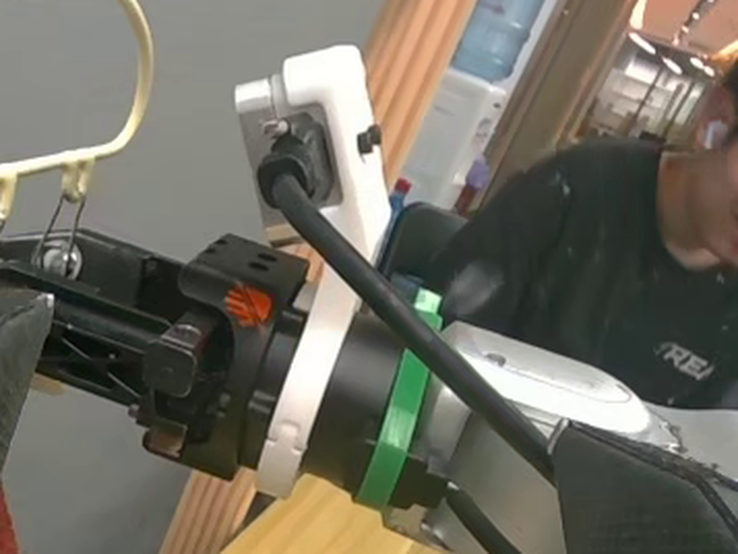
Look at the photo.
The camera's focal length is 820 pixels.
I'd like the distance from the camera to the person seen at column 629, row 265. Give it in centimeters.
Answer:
95.9 cm
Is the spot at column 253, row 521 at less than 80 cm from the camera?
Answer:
yes
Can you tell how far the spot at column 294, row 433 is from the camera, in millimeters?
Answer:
210 mm
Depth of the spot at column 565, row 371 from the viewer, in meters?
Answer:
0.249 m
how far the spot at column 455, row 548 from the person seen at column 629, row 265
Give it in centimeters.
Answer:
78.4 cm
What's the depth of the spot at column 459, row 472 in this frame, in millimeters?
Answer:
216 mm
